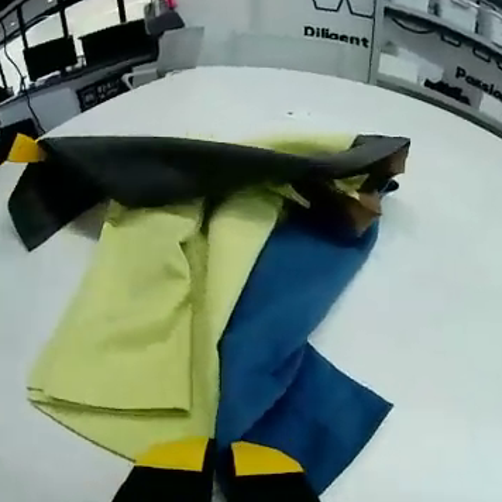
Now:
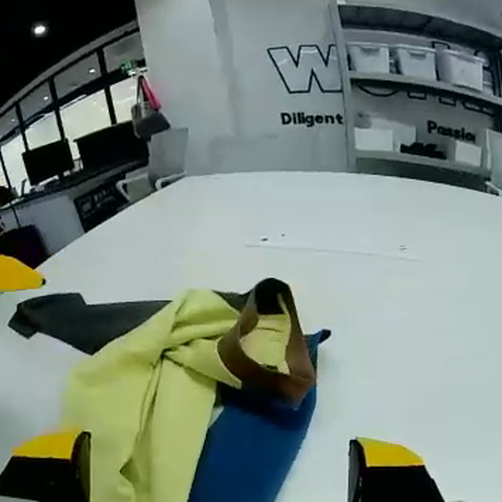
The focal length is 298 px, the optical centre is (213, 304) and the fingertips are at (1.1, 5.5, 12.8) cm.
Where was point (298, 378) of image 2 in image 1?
[367, 207]
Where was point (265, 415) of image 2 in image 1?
[325, 237]
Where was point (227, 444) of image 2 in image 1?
[284, 254]
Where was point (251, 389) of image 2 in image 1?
[317, 210]
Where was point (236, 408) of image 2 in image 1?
[293, 229]
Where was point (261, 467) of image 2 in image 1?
[316, 274]
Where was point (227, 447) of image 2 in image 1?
[284, 256]
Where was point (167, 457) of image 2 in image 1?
[230, 239]
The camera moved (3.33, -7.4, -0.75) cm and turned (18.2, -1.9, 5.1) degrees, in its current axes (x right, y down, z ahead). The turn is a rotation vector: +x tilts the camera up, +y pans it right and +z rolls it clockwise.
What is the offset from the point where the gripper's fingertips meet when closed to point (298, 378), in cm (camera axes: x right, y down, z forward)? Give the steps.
Match in image 1: (367, 207)
Lens distortion: too large to triangulate
Depth by eye ≈ 19.8 cm
Right of the camera ≈ 5.9 cm
Down from the camera ≈ 5.2 cm
Offset = (right, down, depth) − fingertips = (5.9, 5.2, 19.8) − (1.1, 5.5, 12.8) = (4.8, -0.3, 7.0) cm
Would closing now pinch that exact spot? no
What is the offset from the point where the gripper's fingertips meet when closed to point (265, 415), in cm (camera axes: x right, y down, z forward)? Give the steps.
Match in image 1: (325, 237)
Lens distortion: too large to triangulate
Depth by eye ≈ 20.7 cm
Right of the camera ≈ 3.9 cm
Down from the camera ≈ 8.2 cm
Offset = (right, down, depth) − fingertips = (3.9, 8.2, 20.7) − (1.1, 5.5, 12.8) = (2.8, 2.7, 7.9) cm
Would closing now pinch that exact spot? no
